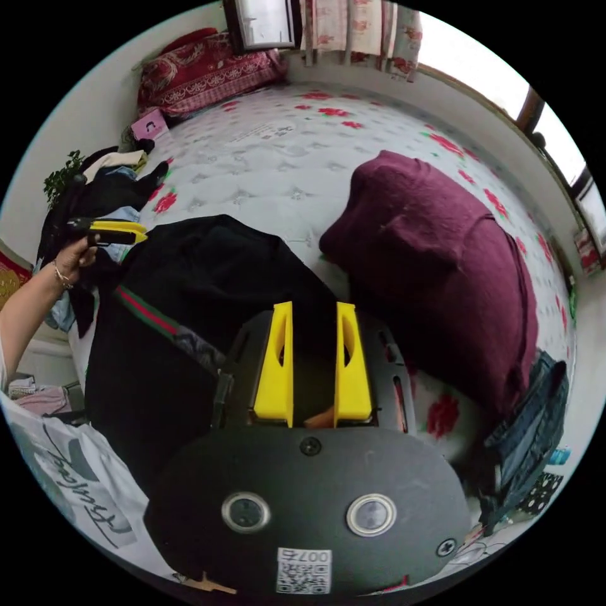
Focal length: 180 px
camera-to-spot at pixel (257, 157) minus camera-to-spot at pixel (170, 319) (mm)?
143 mm
I need the actual distance from the spot at pixel (229, 258) to the spot at pixel (407, 257), not the on-screen one. [mm]
302 mm
camera to the spot at pixel (334, 158) longer than camera to the spot at pixel (229, 258)? Reply YES or NO.
YES
Which is the far one, the spot at pixel (245, 180) or the spot at pixel (423, 194)?
the spot at pixel (245, 180)
Compute the depth of the spot at pixel (407, 257) in camera coordinates. [mm]
171 mm
